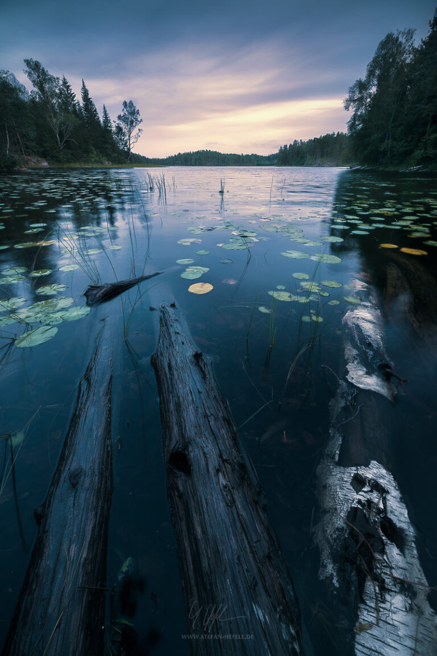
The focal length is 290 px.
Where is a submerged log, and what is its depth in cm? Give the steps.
Position in the image: (113, 288)
Edge pixels: (86, 298), (163, 271)
Size in the image = √((163 - 86)² + (298 - 271)²) = 82 px
Physical size ≈ 54.0 cm
Depth = focal length · physical size / size in the image = 290 · 54.0 / 82 = 191.0 cm
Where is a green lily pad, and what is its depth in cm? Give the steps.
Position in the image: (65, 315)
Edge pixels: (40, 320), (90, 310)
Size in the image = √((90 - 40)² + (320 - 310)²) = 51 px
Physical size ≈ 31.1 cm
Depth = focal length · physical size / size in the image = 290 · 31.1 / 51 = 176.8 cm
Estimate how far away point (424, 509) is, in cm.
96.6
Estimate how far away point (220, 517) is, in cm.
86.3
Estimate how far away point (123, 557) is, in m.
0.904
